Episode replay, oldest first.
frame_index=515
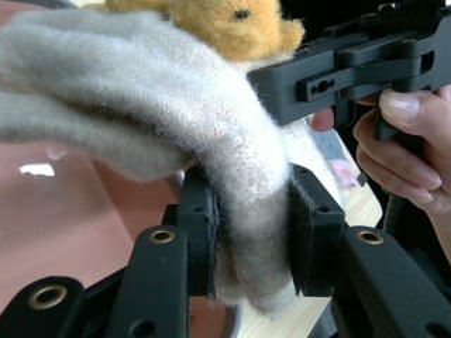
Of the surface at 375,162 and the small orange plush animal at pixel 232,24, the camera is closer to the small orange plush animal at pixel 232,24.
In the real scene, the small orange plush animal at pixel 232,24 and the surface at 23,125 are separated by 8 cm, point to point.
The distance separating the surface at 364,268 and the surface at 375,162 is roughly 16 cm.
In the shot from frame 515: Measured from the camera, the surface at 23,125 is 9 cm away.
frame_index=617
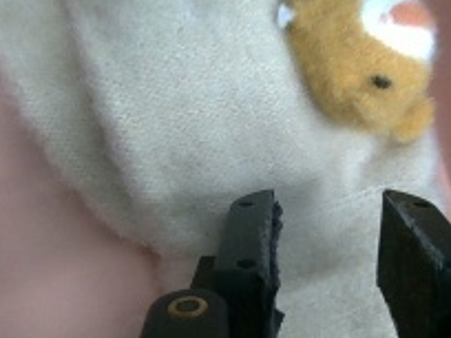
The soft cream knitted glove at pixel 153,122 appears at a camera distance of 10 cm.
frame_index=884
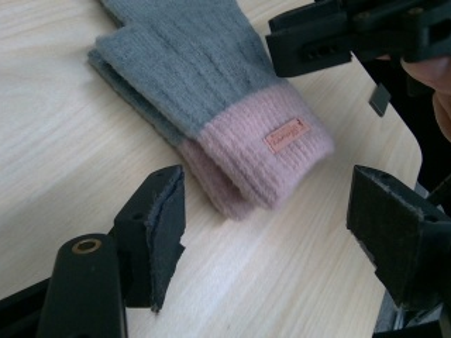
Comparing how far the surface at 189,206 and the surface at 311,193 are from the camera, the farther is the surface at 311,193.
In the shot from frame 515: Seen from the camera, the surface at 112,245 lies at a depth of 25 cm.
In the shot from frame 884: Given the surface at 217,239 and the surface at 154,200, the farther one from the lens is the surface at 217,239.
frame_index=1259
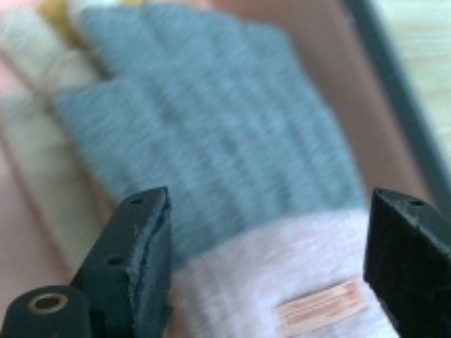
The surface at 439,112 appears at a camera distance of 35 cm.
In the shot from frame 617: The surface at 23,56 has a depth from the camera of 11 cm.
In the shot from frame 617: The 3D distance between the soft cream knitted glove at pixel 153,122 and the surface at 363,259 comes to 5 cm.
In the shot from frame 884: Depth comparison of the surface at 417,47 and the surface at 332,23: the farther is the surface at 332,23.
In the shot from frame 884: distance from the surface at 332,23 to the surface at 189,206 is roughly 11 cm
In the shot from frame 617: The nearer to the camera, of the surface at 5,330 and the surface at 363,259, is the surface at 363,259.
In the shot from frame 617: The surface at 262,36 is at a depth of 11 cm.
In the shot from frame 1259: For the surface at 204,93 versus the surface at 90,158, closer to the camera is the surface at 90,158.
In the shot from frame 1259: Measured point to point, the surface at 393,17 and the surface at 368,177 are 21 cm apart.
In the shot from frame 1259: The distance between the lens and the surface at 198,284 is 13 cm.
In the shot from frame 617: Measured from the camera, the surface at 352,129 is 11 cm away.
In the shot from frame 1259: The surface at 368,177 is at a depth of 20 cm.
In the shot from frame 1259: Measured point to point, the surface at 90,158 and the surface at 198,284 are 5 cm apart.
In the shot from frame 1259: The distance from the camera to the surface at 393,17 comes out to 36 cm.
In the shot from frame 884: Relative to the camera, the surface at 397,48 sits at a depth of 13 cm.
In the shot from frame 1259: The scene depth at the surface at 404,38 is 36 cm.
